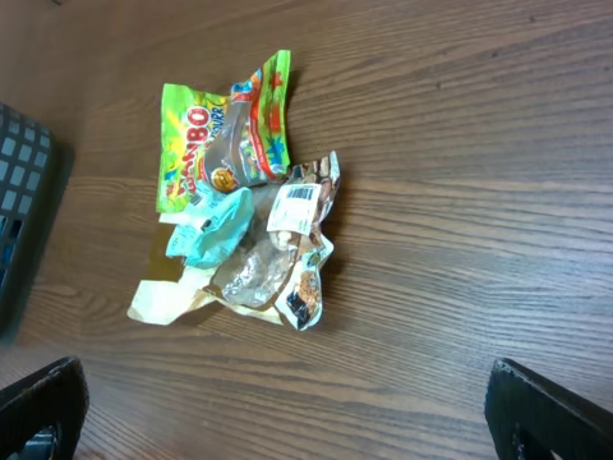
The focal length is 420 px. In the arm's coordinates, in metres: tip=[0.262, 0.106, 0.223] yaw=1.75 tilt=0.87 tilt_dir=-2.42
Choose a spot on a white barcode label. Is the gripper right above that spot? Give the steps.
White barcode label: pixel (291, 211)
Spot straight below the gripper: (460, 361)
Offset right in the picture ≈ -0.118 m
Offset up in the picture ≈ 0.120 m
Picture right, in the arm's axes = (cos(yaw), sin(yaw)) = (cos(1.75), sin(1.75)) = (-0.178, 0.984)
Picture up, in the arm's axes = (-sin(yaw), cos(yaw)) = (-0.984, -0.178)
Move = offset right * picture right + offset up * picture up = -0.118 * (-0.178, 0.984) + 0.120 * (-0.984, -0.178) = (-0.097, -0.137) m
New position = tip + move = (0.262, 0.106) + (-0.097, -0.137) = (0.165, -0.031) m
Length of the move = sqrt((-0.097)^2 + (-0.137)^2) = 0.168 m
Lined up (within 0.02 m)? 0.168 >= 0.02, so no
